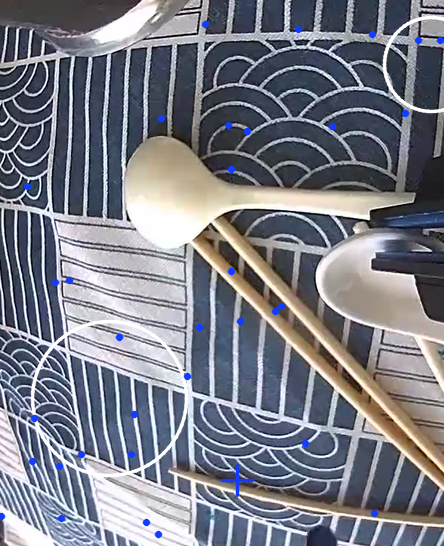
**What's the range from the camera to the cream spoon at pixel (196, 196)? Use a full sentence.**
The estimated depth of the cream spoon at pixel (196, 196) from the camera is 15.4 centimeters.

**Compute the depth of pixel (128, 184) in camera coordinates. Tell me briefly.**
The distance from the camera to pixel (128, 184) is 16.7 centimeters.

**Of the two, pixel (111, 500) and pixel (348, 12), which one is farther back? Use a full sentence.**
When pixel (111, 500) and pixel (348, 12) are compared by camera distance, the farther is pixel (111, 500).

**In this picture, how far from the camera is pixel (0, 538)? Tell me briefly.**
The distance from the camera to pixel (0, 538) is 89.4 centimeters.

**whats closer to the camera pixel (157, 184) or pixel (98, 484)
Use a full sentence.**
Looking at pixel (157, 184) and pixel (98, 484), the camera sits closer to pixel (157, 184).

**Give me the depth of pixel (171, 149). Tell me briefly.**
The camera sees pixel (171, 149) at a depth of 15.5 centimeters.

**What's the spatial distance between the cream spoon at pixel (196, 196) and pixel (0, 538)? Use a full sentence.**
In the real scene, the cream spoon at pixel (196, 196) and pixel (0, 538) are separated by 115.2 centimeters, point to point.

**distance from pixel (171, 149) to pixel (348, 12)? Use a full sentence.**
A string stretched from pixel (171, 149) to pixel (348, 12) would measure 7.6 centimeters.

